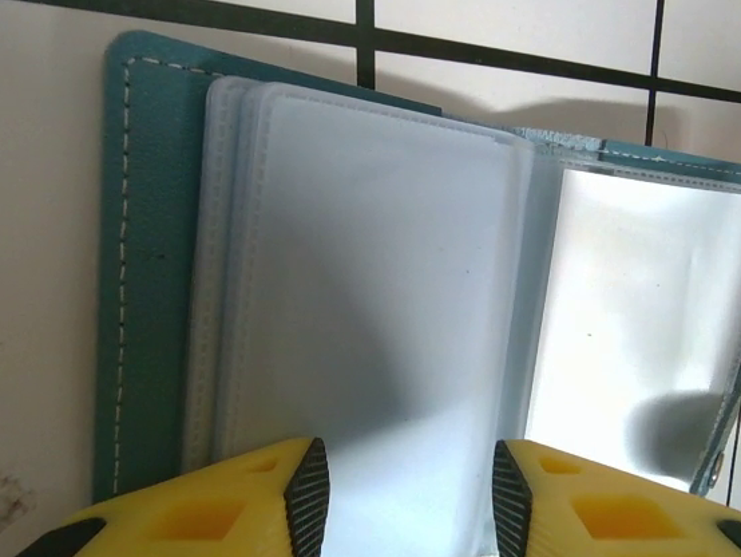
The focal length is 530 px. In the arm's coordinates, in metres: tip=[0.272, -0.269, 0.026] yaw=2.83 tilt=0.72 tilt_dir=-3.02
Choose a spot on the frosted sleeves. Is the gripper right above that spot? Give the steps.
Frosted sleeves: at (379, 309)
Going straight down, the gripper lands at: (389, 450)
Offset right in the image ~ -0.004 m
Offset up in the image ~ 0.027 m
Image right, in the arm's axes = (cos(yaw), sin(yaw)) = (cos(2.83), sin(2.83)) = (-0.952, 0.307)
Image up, in the arm's axes = (-sin(yaw), cos(yaw)) = (-0.307, -0.952)
Move = offset right * image right + offset up * image up = -0.004 * (-0.952, 0.307) + 0.027 * (-0.307, -0.952) = (-0.004, -0.027) m
Goal = tip + move = (0.272, -0.269) + (-0.004, -0.027) = (0.268, -0.296) m
Distance to move = sqrt((-0.004)**2 + (-0.027)**2) = 0.027 m
Lined up (within 0.02 m)? 0.027 >= 0.02, so no
